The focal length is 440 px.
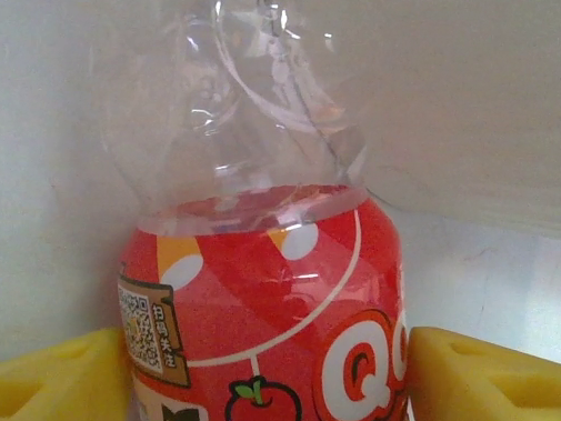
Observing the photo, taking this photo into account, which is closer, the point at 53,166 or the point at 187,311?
the point at 187,311

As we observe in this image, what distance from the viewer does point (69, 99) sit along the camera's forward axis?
94mm

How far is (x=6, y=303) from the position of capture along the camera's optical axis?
90 mm

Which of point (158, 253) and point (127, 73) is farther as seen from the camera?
point (127, 73)

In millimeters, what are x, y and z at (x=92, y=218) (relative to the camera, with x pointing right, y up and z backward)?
(-44, -2, -101)

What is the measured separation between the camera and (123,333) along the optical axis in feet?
0.292

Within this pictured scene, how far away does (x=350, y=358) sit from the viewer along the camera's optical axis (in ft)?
0.249

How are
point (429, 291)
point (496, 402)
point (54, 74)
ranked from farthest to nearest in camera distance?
1. point (429, 291)
2. point (54, 74)
3. point (496, 402)

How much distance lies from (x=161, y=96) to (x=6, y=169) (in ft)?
0.132

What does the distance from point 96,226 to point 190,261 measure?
3.9 centimetres

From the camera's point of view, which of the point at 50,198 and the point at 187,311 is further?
the point at 50,198

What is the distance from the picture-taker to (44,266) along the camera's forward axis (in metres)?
0.095

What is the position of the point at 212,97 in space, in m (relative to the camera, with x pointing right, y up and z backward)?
(-0.019, 0.031, -0.117)

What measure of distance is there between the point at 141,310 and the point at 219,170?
52 millimetres

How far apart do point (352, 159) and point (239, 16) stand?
54mm

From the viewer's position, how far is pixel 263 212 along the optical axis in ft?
0.262

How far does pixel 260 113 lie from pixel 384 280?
6.4 centimetres

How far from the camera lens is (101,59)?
3.85 inches

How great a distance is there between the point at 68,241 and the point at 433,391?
8.1 centimetres

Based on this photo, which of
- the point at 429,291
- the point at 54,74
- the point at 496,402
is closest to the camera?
the point at 496,402

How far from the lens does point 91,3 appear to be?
3.72 inches

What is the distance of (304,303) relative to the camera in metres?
0.072

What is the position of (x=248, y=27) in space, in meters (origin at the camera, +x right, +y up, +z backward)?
(-0.009, 0.051, -0.119)
